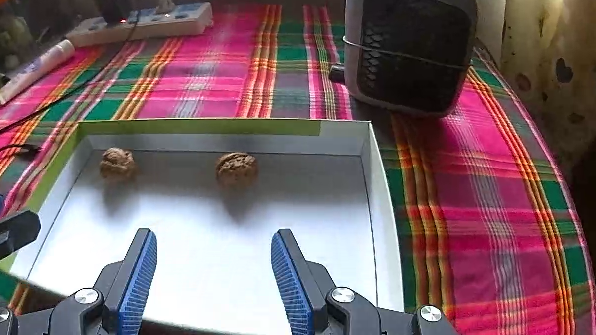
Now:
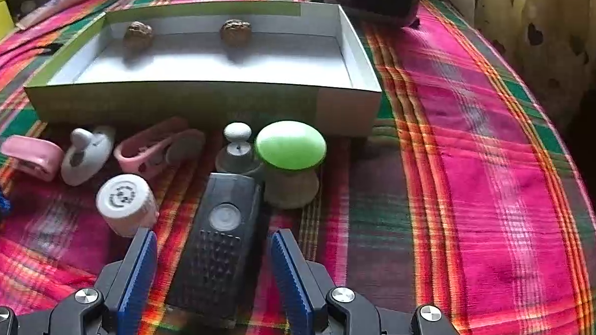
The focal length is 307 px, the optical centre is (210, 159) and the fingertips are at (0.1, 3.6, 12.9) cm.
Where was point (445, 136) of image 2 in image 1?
[468, 317]
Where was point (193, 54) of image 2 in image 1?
[186, 198]
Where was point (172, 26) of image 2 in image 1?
[160, 143]
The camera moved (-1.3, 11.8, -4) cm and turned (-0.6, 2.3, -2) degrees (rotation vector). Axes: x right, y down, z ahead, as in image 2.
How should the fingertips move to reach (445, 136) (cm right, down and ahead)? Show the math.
Match in image 1: (468, 317)
Lens distortion: too large to triangulate
Estimated depth ≈ 16.7 cm
Right of the camera ≈ 16.3 cm
Down from the camera ≈ -1.6 cm
Offset = (right, down, depth) - fingertips = (16.3, -1.6, 16.7) - (0.1, 3.6, 12.9) = (16.2, -5.2, 3.8) cm
Between the fingers? no
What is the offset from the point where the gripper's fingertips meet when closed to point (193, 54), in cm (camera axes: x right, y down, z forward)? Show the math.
Match in image 1: (186, 198)
Lens distortion: small
Without the rotation = (186, 198) rotated by (0.6, -2.3, 2) degrees = (172, 194)
Shift in y = 194 - 54 = 140 px
Pixels from centre = 194 - 159 = 35 px
Depth = (focal length · move down - pixels from centre · move ahead) / shift = (307 · 11.8 - 35 · (-4)) / 140 = (3622.6 - (-140)) / 140 = 3762.6 / 140 = 26.9 cm
Right of the camera ≈ -1.6 cm
Down from the camera ≈ -9.7 cm
Offset = (right, down, depth) - fingertips = (-1.6, -9.7, 26.9) - (0.1, 3.6, 12.9) = (-1.7, -13.3, 14.0) cm
Between the fingers? no
